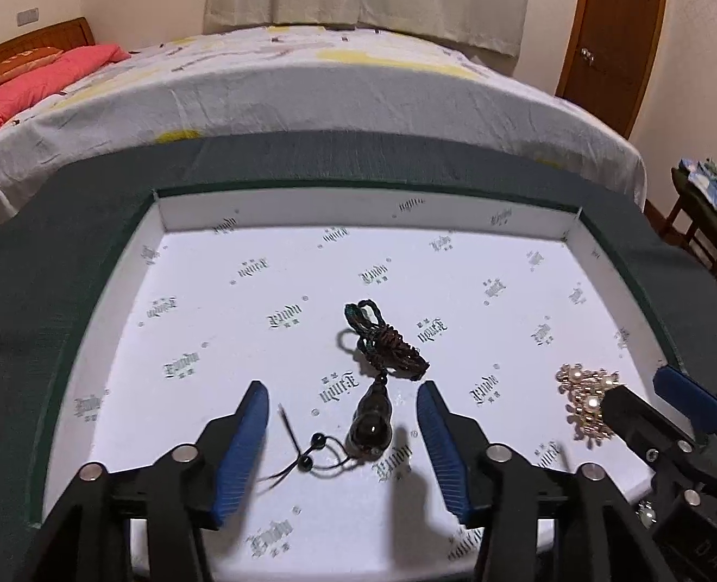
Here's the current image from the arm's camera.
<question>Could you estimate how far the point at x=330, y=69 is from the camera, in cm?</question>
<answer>That's 37.8 cm.</answer>
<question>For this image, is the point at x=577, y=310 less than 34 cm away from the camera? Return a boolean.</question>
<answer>True</answer>
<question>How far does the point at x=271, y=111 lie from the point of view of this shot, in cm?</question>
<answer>The point at x=271, y=111 sits about 39.9 cm away.</answer>
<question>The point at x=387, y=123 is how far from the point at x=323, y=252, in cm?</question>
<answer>It comes to 30.0 cm.</answer>
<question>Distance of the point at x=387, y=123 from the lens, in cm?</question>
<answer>Around 41.6 cm.</answer>
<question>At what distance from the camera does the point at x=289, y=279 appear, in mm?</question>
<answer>189 mm from the camera.</answer>
